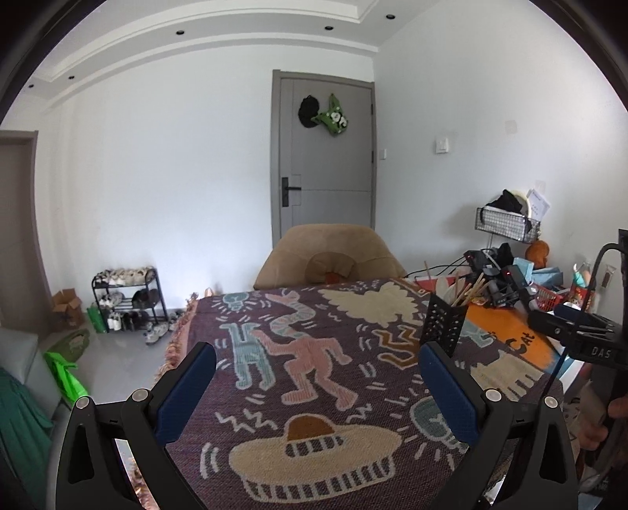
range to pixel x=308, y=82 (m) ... 1.50
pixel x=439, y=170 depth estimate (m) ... 1.17
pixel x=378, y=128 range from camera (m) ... 1.74
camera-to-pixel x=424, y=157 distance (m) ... 1.28
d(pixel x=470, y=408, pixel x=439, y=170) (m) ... 1.43
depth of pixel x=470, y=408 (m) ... 0.06
